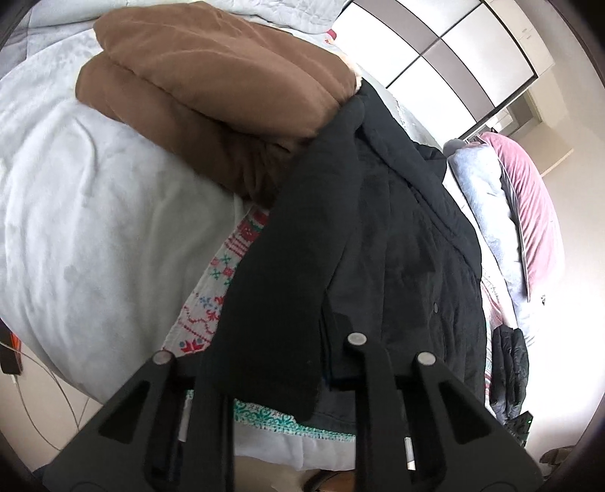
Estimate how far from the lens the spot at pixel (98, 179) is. The estimated depth of the spot at pixel (98, 179) from the camera is 12.7 cm.
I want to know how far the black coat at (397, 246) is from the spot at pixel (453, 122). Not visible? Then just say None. In the real scene, the black coat at (397, 246) and the spot at pixel (453, 122) are separated by 238.0 cm, point to point.
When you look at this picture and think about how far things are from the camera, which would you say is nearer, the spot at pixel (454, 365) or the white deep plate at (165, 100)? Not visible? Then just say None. None
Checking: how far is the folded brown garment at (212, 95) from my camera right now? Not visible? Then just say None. In camera coordinates, the folded brown garment at (212, 95) has a depth of 14.3 cm.
